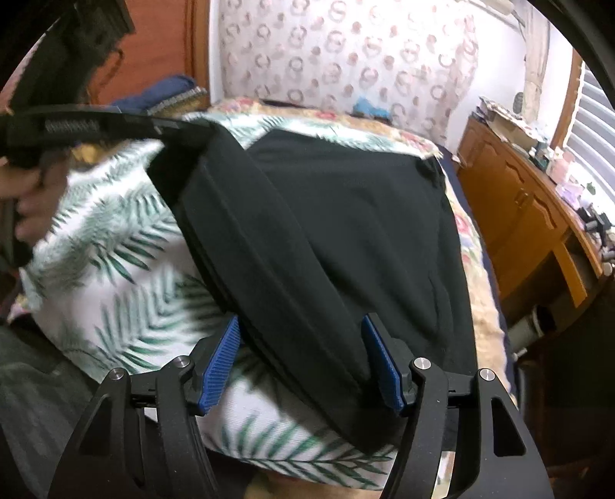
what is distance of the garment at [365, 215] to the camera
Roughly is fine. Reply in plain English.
I'd estimate 19 centimetres.
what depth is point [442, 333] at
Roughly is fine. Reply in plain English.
14 centimetres, roughly.
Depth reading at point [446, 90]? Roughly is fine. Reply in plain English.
Somewhere near 134 centimetres.
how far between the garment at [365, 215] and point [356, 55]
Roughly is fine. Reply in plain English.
Around 207 centimetres, point to point.
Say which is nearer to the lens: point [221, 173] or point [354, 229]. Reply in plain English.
Pretty sure it's point [221, 173].
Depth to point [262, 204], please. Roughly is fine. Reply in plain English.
Its depth is about 12 centimetres.
